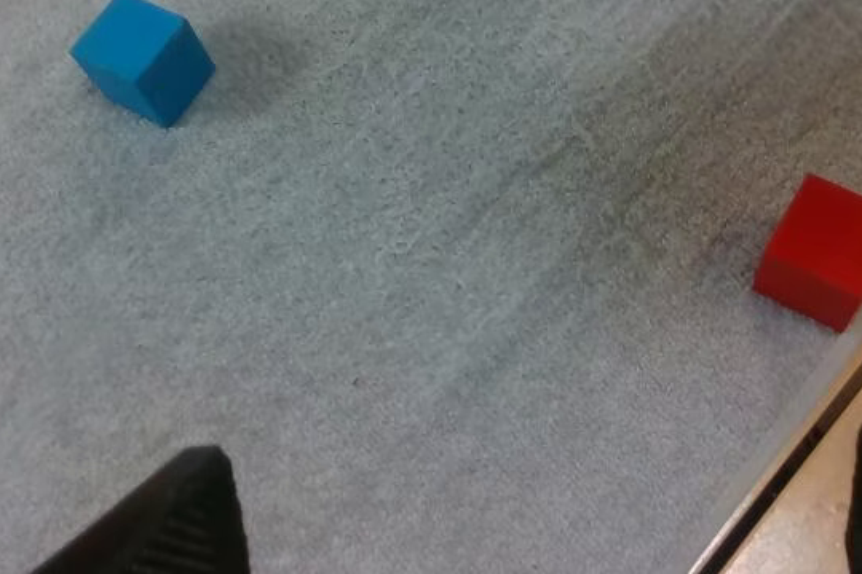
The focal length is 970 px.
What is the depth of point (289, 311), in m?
0.419
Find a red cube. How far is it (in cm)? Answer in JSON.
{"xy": [827, 249], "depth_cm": 36.7}
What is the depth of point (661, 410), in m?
0.384
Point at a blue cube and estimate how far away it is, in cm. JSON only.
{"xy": [144, 55], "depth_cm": 44.0}
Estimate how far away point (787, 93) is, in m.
0.446
